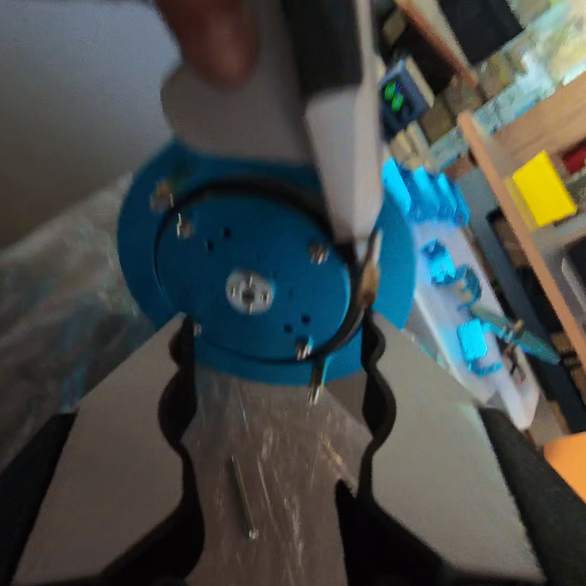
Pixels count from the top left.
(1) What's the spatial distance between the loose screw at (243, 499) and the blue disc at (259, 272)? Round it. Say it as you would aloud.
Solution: ten centimetres
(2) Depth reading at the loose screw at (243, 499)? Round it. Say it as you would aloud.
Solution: eighteen centimetres
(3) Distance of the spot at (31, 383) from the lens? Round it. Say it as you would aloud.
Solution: fifteen centimetres
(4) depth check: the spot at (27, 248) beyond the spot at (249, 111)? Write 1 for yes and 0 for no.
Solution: 1
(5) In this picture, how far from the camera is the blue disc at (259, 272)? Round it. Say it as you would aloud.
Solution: seventeen centimetres
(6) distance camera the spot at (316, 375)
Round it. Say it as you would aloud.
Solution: eighteen centimetres
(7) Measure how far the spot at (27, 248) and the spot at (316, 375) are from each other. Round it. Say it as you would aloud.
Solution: thirteen centimetres
